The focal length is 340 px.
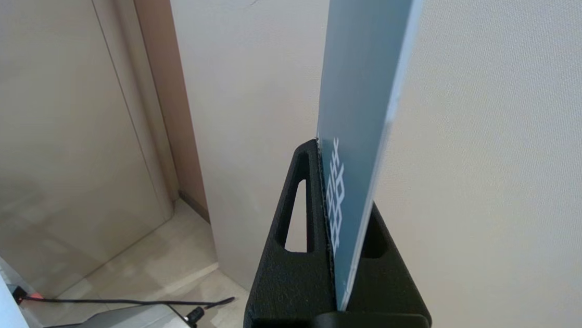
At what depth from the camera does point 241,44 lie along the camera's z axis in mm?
450

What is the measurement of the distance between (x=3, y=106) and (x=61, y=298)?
588 millimetres

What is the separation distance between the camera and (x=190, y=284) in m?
0.977

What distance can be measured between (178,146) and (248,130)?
1.888 feet

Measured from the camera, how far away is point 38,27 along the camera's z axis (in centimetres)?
64.2

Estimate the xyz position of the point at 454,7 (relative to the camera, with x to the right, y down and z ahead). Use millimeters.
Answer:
(137, -131, 281)

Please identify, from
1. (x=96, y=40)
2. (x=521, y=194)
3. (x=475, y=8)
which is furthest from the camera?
(x=96, y=40)

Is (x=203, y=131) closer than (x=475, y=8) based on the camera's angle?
No

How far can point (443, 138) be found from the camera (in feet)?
1.166

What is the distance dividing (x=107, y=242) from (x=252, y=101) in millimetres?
782

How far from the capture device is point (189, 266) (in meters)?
1.020

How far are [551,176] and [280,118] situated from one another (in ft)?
1.062

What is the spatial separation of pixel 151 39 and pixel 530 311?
0.908 metres

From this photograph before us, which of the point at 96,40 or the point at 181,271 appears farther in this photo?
the point at 181,271

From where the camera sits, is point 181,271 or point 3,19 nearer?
point 3,19

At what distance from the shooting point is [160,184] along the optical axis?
107.5 cm

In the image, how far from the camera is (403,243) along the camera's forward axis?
0.485 metres

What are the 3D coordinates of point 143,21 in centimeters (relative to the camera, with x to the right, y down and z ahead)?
(-35.9, -34.5, 80.8)

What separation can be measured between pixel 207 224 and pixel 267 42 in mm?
831

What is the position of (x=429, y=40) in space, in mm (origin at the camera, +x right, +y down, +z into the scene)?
(126, -113, 307)

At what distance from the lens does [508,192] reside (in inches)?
13.62

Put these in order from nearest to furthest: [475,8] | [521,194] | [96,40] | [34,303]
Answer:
[475,8] → [521,194] → [96,40] → [34,303]

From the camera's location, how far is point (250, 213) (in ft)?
2.301
